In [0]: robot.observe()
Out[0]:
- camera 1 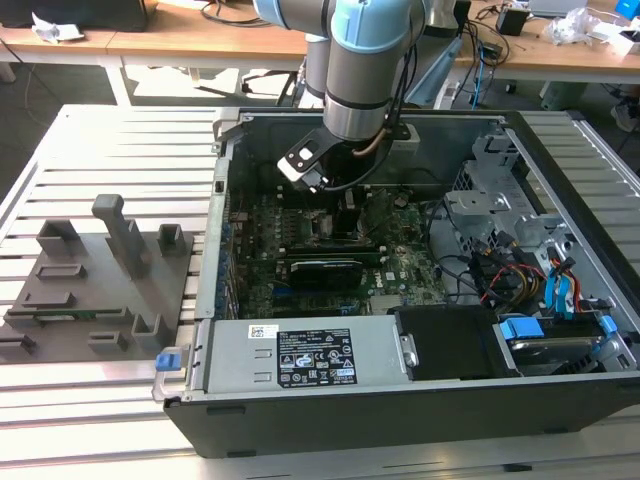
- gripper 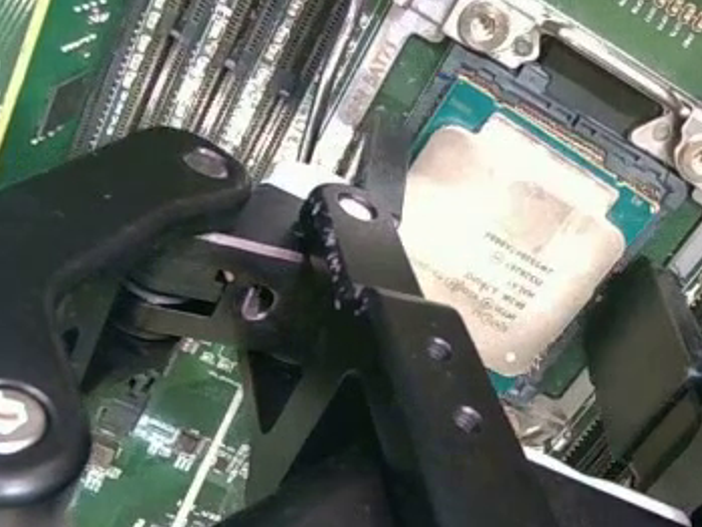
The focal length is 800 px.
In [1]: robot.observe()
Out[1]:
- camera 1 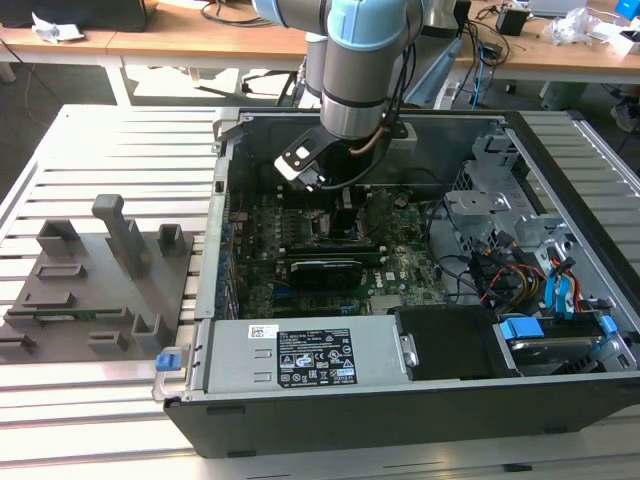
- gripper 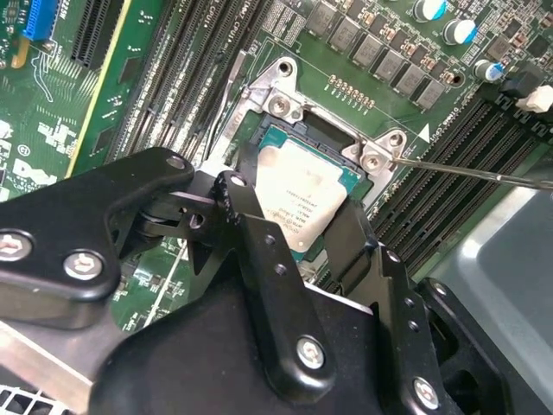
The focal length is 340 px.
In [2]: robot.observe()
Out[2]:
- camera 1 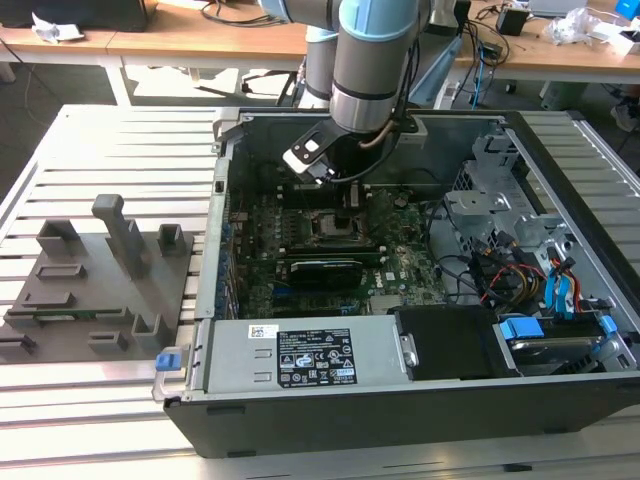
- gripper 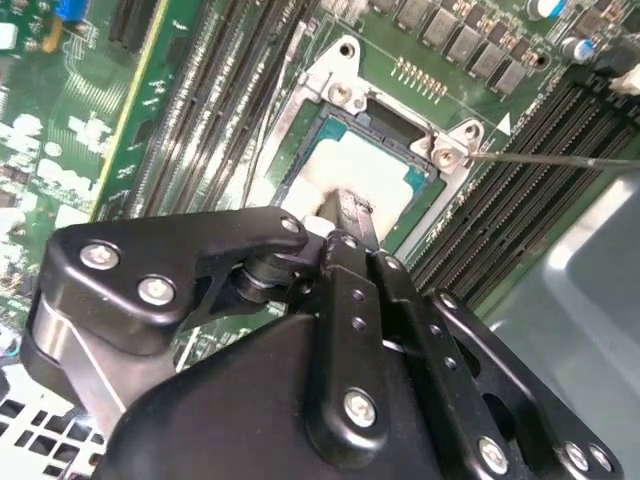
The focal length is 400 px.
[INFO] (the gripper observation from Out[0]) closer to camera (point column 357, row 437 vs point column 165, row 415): point column 357, row 437
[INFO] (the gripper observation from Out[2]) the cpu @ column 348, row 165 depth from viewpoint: 151 mm
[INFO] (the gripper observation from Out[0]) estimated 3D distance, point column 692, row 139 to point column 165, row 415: 127 mm
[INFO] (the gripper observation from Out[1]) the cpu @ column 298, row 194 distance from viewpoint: 148 mm
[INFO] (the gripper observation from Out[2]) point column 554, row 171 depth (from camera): 159 mm
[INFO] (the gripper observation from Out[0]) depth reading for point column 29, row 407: 65 mm
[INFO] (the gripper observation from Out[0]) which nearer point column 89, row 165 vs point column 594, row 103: point column 89, row 165
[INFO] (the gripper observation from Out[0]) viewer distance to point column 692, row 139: 135 mm
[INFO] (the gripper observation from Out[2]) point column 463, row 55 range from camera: 135 mm
